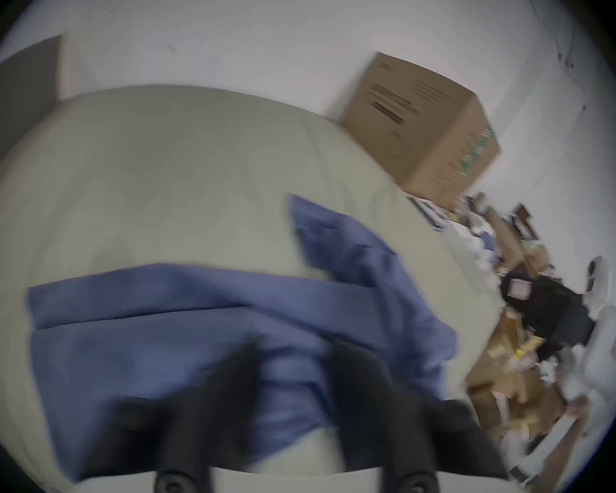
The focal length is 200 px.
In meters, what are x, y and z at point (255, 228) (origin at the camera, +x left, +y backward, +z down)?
(0.074, -0.276, -0.026)

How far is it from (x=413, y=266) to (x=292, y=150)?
1.330ft

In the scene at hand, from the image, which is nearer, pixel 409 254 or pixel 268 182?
pixel 268 182

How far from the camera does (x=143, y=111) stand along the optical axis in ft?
1.125

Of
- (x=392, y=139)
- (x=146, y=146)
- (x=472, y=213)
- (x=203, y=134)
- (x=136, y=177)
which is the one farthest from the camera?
(x=472, y=213)

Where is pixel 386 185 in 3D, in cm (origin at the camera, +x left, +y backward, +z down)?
(-27.0, -64.1, -20.9)

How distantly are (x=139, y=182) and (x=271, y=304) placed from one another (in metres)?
0.277

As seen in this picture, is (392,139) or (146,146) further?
(392,139)

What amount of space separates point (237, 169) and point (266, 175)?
0.056m

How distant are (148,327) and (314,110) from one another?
3.717 feet

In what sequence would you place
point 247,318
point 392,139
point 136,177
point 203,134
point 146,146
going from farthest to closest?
point 392,139 → point 203,134 → point 146,146 → point 136,177 → point 247,318

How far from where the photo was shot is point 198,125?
1.262 ft

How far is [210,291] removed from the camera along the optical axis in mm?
169

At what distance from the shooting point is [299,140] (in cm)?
54.7

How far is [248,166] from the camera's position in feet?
1.177

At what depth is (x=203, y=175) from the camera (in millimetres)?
294

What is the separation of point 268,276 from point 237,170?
23.6 centimetres

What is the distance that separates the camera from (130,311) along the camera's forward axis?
0.407 feet

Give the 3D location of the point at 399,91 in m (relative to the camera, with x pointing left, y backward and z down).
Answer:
(-0.414, -0.661, -0.683)

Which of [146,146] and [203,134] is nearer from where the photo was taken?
[146,146]

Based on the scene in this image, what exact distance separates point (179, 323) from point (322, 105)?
113.2cm

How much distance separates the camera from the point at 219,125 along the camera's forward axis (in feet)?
1.384

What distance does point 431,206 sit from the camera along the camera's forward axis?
74.3 cm
